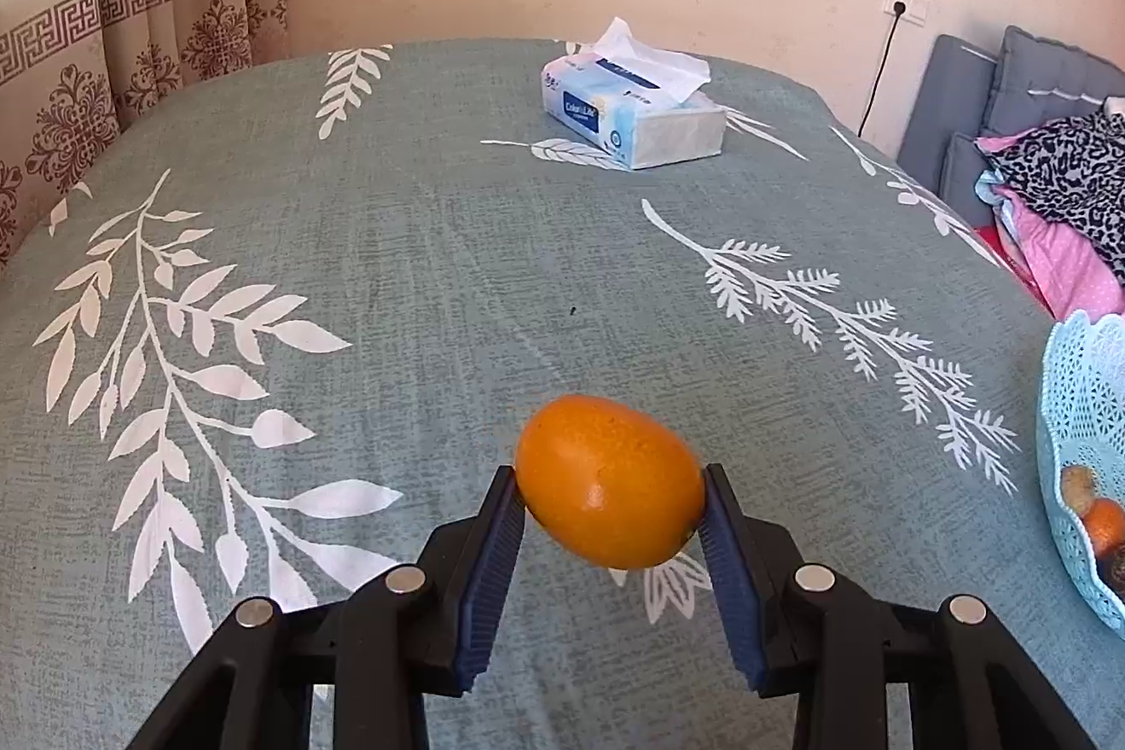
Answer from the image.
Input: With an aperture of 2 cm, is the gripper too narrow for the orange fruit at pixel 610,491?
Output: Yes.
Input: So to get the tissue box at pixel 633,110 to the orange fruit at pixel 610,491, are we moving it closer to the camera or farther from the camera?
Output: Closer.
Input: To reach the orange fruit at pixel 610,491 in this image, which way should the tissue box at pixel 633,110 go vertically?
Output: Down.
